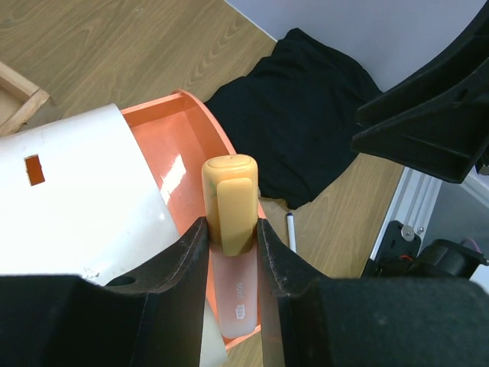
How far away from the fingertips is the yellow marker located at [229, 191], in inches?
I estimate 1.3 in.

